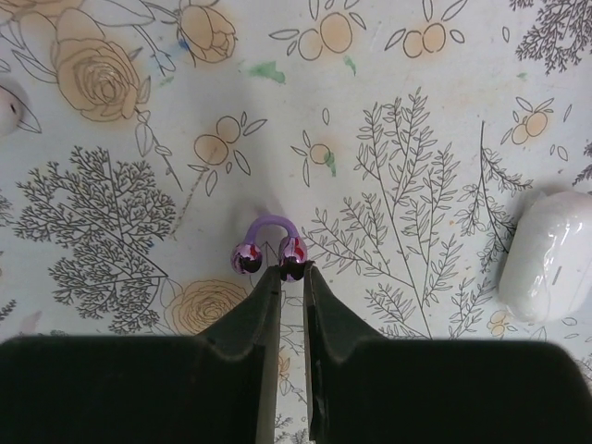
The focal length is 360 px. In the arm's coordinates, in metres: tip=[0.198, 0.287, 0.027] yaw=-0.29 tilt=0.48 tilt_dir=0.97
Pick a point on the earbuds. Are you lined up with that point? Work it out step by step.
Earbuds: pixel (250, 252)
Where the gripper would land: (292, 272)
Gap right in the picture ≈ -0.016 m
Gap up in the picture ≈ 0.010 m
Picture right, in the arm's axes = (cos(yaw), sin(yaw)) = (cos(-0.29), sin(-0.29)) = (0.958, -0.286)
Picture up, in the arm's axes = (-sin(yaw), cos(yaw)) = (0.286, 0.958)
Move = gap right × picture right + gap up × picture up = -0.016 × (0.958, -0.286) + 0.010 × (0.286, 0.958) = (-0.012, 0.014) m
Target = tip + move = (0.198, 0.287) + (-0.012, 0.014) = (0.186, 0.301) m
Distance to move = √((-0.012)² + 0.014²) = 0.018 m
Lined up (within 0.02 m)? 0.018 < 0.02, so yes
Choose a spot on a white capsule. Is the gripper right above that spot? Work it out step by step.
White capsule: pixel (546, 257)
Where the gripper would land: (292, 272)
Gap right in the picture ≈ 0.112 m
Gap up in the picture ≈ 0.001 m
Picture right, in the arm's axes = (cos(yaw), sin(yaw)) = (cos(-0.29), sin(-0.29)) = (0.958, -0.286)
Picture up, in the arm's axes = (-sin(yaw), cos(yaw)) = (0.286, 0.958)
Move = gap right × picture right + gap up × picture up = 0.112 × (0.958, -0.286) + 0.001 × (0.286, 0.958) = (0.108, -0.031) m
Target = tip + move = (0.198, 0.287) + (0.108, -0.031) = (0.306, 0.256) m
Distance to move = √(0.108² + (-0.031)²) = 0.112 m
Lined up (within 0.02 m)? 0.112 ≥ 0.02, so no
